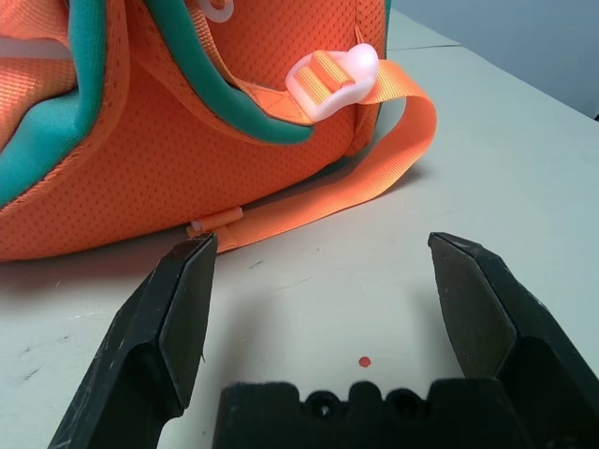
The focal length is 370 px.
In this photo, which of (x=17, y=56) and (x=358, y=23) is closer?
(x=17, y=56)

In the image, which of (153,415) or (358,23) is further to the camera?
(358,23)

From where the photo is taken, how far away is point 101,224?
0.545ft

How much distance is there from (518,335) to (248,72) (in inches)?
5.52

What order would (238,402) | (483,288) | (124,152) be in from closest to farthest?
(238,402)
(483,288)
(124,152)

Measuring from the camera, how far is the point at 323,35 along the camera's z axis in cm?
17.1

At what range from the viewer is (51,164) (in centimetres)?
12.3

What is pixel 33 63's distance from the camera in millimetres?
113

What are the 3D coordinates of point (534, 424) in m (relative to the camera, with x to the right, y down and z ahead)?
(0.049, 0.041, 0.074)

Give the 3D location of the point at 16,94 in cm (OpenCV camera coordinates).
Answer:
(-8.9, -4.2, 11.7)

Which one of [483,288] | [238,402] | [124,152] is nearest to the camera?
[238,402]

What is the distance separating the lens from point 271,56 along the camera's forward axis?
0.163m

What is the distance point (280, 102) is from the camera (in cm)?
16.6

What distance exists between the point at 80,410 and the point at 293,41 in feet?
0.515

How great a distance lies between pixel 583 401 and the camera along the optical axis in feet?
0.209

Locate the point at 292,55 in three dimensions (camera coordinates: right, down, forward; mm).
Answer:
(-1, -77, 168)

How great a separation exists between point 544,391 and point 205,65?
0.124 m

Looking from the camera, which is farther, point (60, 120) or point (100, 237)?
point (100, 237)

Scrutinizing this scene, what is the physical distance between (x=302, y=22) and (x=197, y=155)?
75mm

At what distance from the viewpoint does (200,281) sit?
0.346 ft

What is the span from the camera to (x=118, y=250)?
0.191m

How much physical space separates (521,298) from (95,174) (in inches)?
5.95
